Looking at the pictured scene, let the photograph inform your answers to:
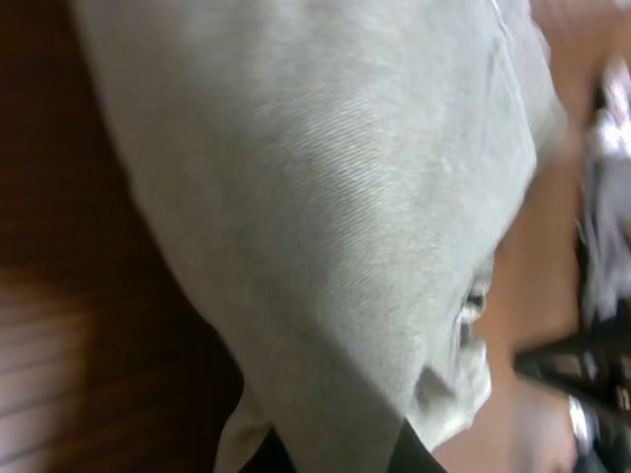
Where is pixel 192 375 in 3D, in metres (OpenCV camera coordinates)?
(-0.043, 0.049, 0.152)

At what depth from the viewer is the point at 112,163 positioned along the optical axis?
128 millimetres

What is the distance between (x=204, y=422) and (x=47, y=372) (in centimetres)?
5.8

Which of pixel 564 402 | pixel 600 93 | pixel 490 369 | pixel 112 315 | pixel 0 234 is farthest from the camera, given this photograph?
pixel 600 93

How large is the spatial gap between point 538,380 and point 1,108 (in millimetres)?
306

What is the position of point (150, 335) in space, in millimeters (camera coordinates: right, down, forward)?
(-53, 32, 140)

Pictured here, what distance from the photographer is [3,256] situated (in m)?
0.110

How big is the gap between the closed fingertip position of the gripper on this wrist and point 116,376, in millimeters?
76

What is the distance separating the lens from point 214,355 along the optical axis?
0.158 meters

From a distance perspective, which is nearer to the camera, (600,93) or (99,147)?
(99,147)

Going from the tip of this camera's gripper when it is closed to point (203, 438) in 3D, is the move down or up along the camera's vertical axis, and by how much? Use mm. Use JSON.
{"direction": "down", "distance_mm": 39}

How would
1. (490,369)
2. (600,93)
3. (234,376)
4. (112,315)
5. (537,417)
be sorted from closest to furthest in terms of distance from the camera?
(112,315) < (234,376) < (490,369) < (537,417) < (600,93)

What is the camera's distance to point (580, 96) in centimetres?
56.6

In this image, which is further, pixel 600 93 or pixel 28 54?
pixel 600 93

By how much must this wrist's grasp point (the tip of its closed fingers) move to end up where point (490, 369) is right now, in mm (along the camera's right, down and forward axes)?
(152, 86, 277)

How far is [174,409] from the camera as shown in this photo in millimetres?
147

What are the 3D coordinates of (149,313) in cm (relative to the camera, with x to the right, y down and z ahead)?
(-5.3, 2.4, 13.9)

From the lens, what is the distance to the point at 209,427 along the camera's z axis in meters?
0.158

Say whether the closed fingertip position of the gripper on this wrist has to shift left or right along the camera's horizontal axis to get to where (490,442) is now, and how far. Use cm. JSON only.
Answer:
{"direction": "right", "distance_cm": 15.9}

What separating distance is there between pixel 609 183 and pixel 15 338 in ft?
2.485

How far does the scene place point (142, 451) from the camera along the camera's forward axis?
0.140 metres

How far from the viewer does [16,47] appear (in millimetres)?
110

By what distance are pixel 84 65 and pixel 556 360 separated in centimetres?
29.5

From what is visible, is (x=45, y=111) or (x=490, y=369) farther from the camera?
(x=490, y=369)

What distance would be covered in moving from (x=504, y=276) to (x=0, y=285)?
372 millimetres

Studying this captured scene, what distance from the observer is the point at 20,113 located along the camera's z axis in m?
0.111

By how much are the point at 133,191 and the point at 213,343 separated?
6.2 cm
